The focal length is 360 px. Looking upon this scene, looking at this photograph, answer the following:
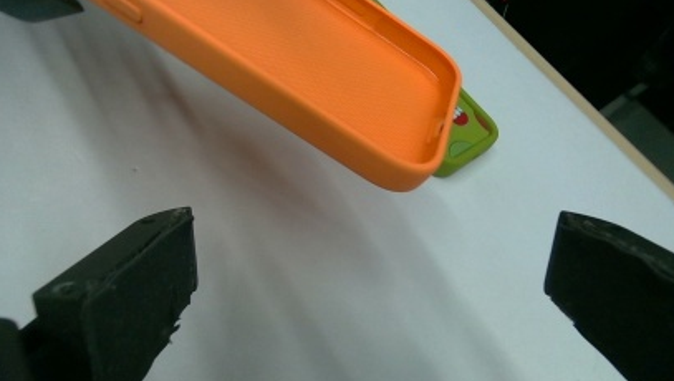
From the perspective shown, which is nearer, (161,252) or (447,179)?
(161,252)

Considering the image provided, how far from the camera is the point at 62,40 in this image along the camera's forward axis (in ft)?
0.54

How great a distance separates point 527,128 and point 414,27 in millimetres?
124

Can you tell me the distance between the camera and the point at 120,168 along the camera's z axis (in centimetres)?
14.3

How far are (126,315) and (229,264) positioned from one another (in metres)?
0.08

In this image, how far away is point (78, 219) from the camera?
0.13 metres

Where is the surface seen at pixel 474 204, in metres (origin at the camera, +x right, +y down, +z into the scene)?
(0.081, 0.008, 0.213)

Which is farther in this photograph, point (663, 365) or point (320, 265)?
point (320, 265)

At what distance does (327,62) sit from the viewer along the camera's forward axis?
121 mm

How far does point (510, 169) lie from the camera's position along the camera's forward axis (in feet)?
0.81

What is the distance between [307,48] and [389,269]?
10.2 centimetres

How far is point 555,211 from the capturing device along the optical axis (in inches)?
9.48

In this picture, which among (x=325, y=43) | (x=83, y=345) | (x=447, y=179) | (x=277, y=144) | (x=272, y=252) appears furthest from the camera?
(x=447, y=179)

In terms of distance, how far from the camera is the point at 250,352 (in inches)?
4.98

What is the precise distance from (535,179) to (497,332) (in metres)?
0.13

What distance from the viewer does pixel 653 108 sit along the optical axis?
1.21m

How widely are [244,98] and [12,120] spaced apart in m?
0.11

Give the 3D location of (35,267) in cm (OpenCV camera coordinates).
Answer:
(-9.8, 2.5, 11.5)

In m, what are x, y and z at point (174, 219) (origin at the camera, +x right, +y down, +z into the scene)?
(-0.034, 0.006, 0.075)

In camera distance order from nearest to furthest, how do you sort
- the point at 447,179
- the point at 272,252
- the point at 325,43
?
the point at 325,43 < the point at 272,252 < the point at 447,179

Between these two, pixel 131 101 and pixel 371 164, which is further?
pixel 131 101

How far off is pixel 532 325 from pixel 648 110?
4.884 feet

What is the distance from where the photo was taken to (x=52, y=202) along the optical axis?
12.7cm
